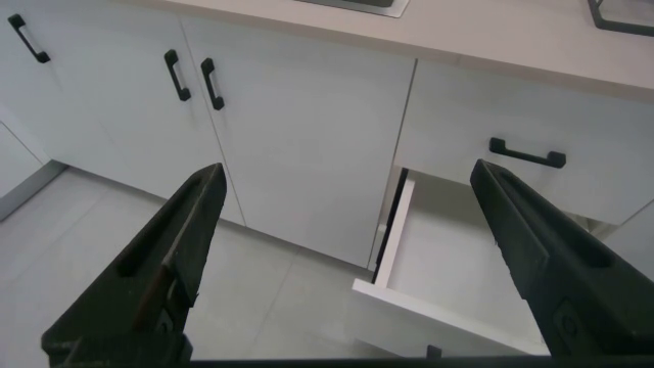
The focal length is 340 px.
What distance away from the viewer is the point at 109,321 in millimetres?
67

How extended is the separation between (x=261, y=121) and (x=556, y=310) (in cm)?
60.7

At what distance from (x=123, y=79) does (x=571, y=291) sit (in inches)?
32.39

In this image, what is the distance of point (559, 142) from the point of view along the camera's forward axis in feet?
1.52

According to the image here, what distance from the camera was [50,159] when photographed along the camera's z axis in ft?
3.88

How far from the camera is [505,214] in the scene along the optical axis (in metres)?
0.11

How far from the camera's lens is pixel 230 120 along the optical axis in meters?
0.67

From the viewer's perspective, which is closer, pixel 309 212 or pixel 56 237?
pixel 309 212

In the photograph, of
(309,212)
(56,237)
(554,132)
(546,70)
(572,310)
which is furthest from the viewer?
(56,237)

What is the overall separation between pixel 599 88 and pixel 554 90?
4.4 centimetres

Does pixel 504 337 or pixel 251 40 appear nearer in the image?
pixel 504 337

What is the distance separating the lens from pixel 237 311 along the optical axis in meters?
0.94

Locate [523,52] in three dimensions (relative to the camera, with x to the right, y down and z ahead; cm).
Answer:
(25.5, -17.0, 41.9)

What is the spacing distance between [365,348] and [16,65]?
3.679 feet

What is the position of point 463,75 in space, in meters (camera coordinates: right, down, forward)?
(0.184, -0.147, 0.436)

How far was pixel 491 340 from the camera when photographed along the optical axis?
1.418 ft

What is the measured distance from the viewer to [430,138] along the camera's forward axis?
1.762 ft

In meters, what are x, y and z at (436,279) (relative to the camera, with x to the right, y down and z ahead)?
(0.221, 0.181, 0.649)

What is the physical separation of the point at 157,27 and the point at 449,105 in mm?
492

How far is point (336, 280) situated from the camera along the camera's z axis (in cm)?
99.5

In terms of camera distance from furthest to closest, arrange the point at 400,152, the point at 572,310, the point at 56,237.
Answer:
the point at 56,237 > the point at 400,152 > the point at 572,310

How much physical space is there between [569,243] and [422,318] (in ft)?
1.35

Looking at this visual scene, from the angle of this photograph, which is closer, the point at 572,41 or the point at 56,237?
the point at 572,41
